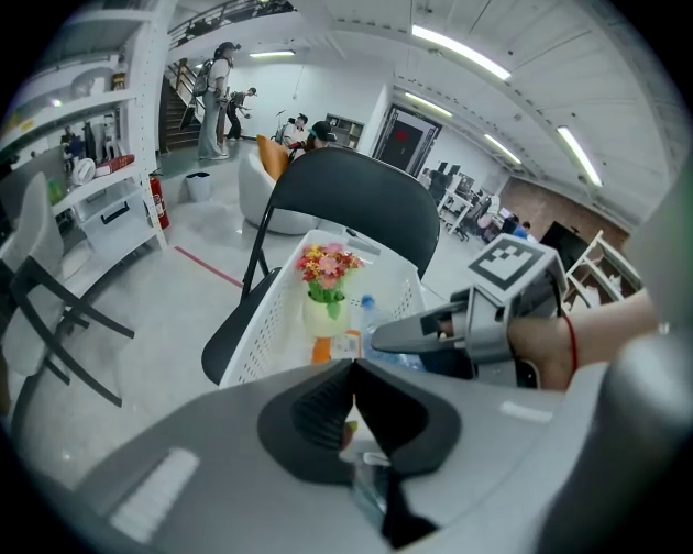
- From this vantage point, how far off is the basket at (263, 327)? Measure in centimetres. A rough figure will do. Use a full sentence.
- The camera is separated from the basket at (263, 327) by 20 centimeters.
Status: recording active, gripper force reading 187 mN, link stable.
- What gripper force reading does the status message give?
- 187 mN
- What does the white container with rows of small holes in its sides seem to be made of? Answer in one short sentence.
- It seems to be made of plastic.
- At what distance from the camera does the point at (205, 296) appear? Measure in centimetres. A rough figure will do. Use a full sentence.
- Relative to the camera, the point at (205, 296) sits at a depth of 78 centimeters.
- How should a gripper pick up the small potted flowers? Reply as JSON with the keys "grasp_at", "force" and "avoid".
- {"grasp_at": "the sides of the pot", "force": "gentle", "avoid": "squeezing or pulling on the petals"}
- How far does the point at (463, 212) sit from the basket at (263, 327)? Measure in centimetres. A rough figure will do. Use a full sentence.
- The distance from the basket at (263, 327) to the point at (463, 212) is 360 centimeters.
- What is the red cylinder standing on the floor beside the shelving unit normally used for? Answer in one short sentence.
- It is a fire extinguisher, used to put out small fires.
